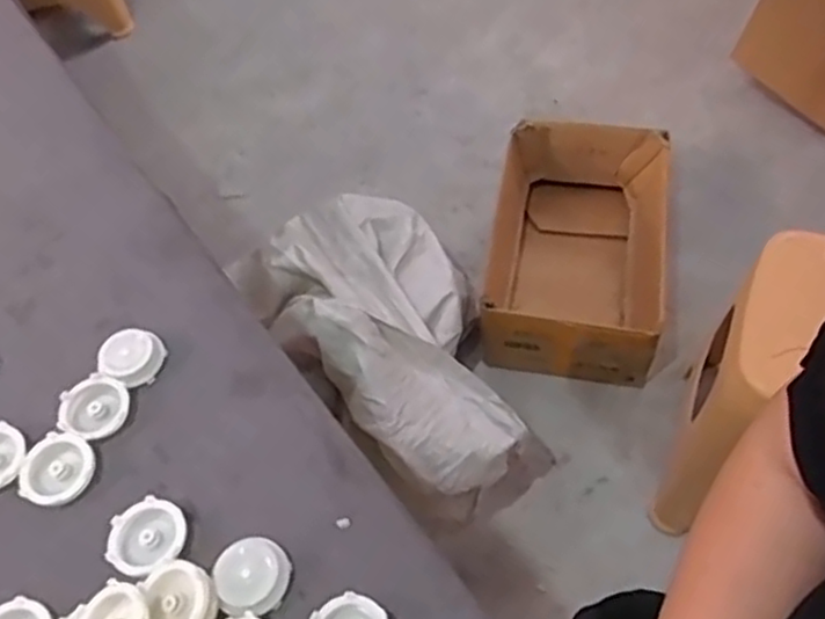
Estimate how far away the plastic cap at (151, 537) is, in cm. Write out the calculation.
Opposite edges: (106, 561), (184, 513)
Physical span ≈ 7.2 cm
Apparent span = √((184 − 106)² + (561 − 513)²) = 92 px
Focal length ≈ 780 px
Distance from the camera = focal length × physical span / apparent span = 780 × 7.2 / 92 = 61.0 cm
